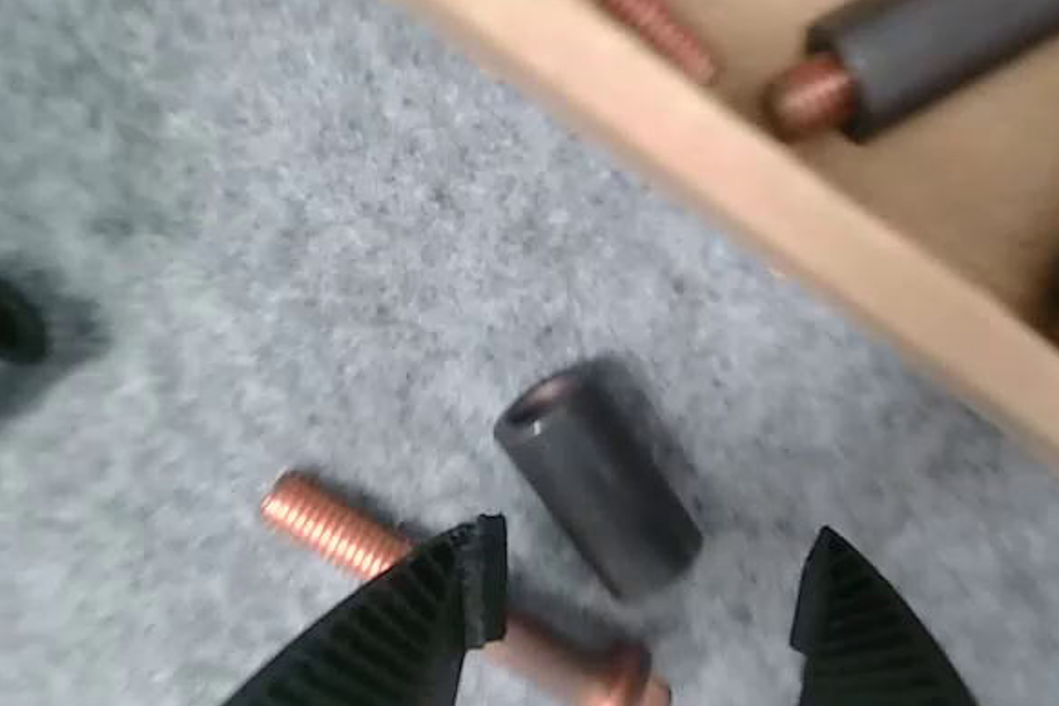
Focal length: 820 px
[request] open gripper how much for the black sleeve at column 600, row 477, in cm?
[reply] About 1.8 cm
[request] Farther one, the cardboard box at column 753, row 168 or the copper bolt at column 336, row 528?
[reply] The copper bolt
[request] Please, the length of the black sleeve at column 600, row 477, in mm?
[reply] About 37 mm
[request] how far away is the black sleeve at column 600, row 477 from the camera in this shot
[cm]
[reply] About 12.1 cm
